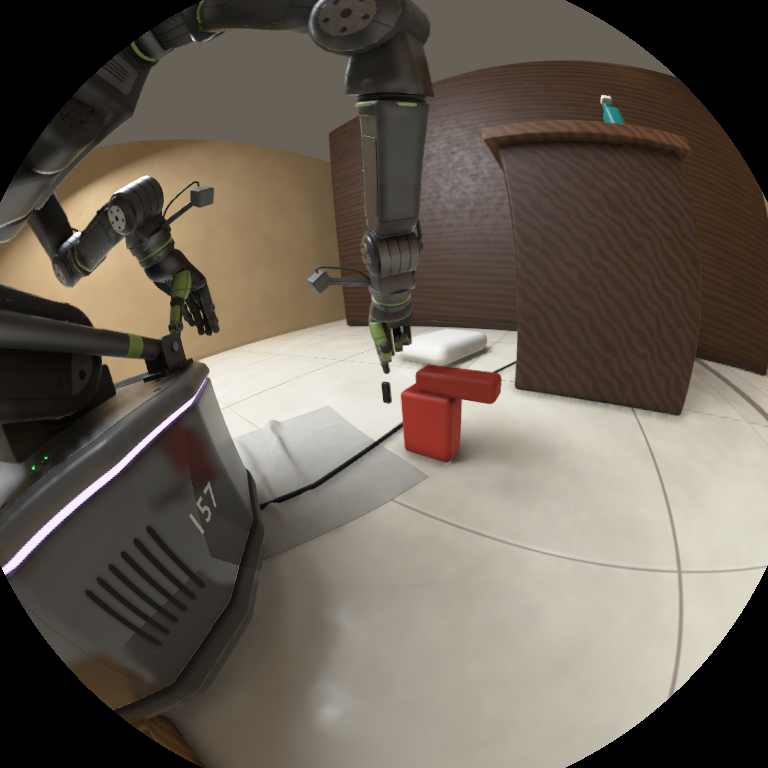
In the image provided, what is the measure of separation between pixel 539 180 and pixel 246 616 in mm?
975

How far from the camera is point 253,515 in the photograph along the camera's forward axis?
23.0cm

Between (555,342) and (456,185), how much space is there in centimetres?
164.8

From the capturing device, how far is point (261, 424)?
65.8 cm

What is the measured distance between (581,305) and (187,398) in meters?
0.78

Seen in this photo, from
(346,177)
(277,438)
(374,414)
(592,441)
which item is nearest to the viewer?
(592,441)

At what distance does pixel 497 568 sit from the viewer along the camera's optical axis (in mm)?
231

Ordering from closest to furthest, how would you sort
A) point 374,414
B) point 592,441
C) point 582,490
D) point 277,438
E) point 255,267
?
point 582,490
point 592,441
point 277,438
point 374,414
point 255,267

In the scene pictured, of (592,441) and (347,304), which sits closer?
(592,441)

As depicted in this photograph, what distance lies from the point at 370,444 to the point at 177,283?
0.46 m

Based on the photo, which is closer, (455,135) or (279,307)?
(455,135)

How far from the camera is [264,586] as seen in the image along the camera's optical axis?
0.23 meters

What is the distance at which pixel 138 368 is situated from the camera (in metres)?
1.48

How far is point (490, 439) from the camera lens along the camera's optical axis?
493 millimetres

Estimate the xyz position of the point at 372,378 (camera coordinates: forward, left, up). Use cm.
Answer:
(93.5, 4.2, 2.0)

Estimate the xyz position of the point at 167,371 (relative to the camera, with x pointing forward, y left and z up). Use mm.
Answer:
(208, 235, 14)

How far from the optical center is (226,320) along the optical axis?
2.13 meters

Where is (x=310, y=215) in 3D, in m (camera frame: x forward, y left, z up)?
(2.631, 0.920, 2.108)

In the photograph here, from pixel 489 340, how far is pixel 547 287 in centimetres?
84.4

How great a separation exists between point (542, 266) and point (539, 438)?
0.44m

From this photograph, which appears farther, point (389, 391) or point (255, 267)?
point (255, 267)

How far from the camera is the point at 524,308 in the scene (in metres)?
0.61

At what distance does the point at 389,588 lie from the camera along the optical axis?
0.23 metres
